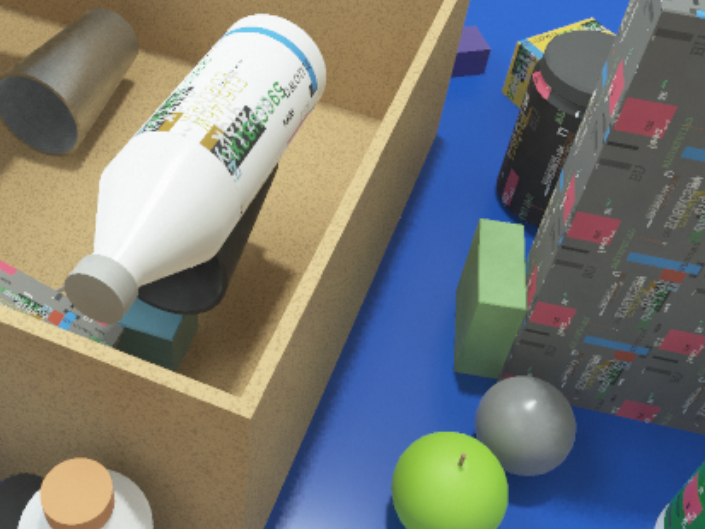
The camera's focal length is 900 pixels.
<question>How far into the scene is the bottle @ (197, 162), counting from the camera? Use cm. Answer in a sentence.</question>
<answer>The estimated depth of the bottle @ (197, 162) from the camera is 41.3 centimetres.</answer>
<question>depth check: point (4, 159) beyond point (299, 43)?</question>
<answer>Yes.</answer>
<question>Is the ball @ (526, 425) less than 20 centimetres from the camera?</question>
<answer>No.</answer>
<question>Which has more distance from the camera: point (381, 2) or point (222, 53)? Answer in a sentence.</question>
<answer>Depth comparison of point (222, 53) and point (381, 2): the farther is point (381, 2).</answer>
<question>Looking at this photo, what's the depth of point (234, 135)? Use cm. Answer in a sentence.</question>
<answer>The distance from the camera to point (234, 135) comes out to 43.6 centimetres.</answer>
